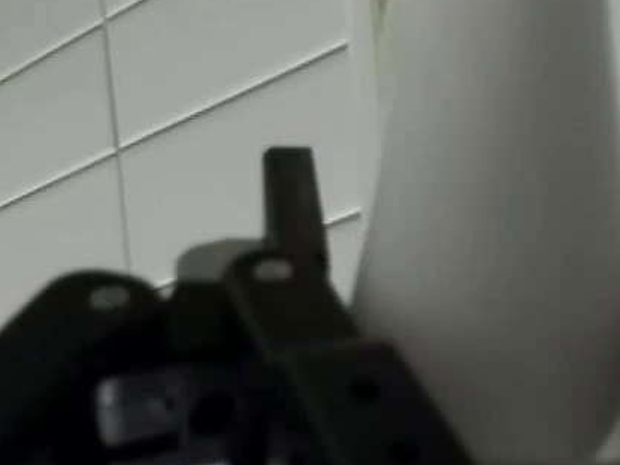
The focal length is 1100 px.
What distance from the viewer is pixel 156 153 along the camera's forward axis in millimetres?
514

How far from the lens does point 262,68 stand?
485mm

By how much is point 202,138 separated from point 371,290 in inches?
14.60

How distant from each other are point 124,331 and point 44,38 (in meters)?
0.495

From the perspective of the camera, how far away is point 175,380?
0.387 ft

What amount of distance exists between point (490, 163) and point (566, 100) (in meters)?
0.013

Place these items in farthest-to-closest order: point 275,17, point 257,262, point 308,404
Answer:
point 275,17
point 257,262
point 308,404

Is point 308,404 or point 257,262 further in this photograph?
point 257,262

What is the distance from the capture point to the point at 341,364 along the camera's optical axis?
104 mm

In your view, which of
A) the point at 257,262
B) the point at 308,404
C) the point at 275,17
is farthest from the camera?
the point at 275,17

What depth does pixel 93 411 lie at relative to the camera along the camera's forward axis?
0.109 m

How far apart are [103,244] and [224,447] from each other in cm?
40.9

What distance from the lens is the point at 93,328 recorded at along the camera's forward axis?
114 millimetres

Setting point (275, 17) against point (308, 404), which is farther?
point (275, 17)

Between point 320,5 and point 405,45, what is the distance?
0.341 meters

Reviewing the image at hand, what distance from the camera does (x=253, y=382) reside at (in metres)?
0.112

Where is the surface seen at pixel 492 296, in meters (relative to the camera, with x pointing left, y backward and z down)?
(-0.021, -0.131, 0.007)

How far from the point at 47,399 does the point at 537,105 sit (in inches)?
2.70

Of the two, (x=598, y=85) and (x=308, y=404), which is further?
(x=598, y=85)

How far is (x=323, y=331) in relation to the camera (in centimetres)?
11.7

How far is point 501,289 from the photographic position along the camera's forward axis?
0.430 ft

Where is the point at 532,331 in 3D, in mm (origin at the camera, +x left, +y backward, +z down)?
(-26, -131, 11)

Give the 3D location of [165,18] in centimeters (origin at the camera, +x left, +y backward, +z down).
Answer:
(7.1, -52.6, -10.5)
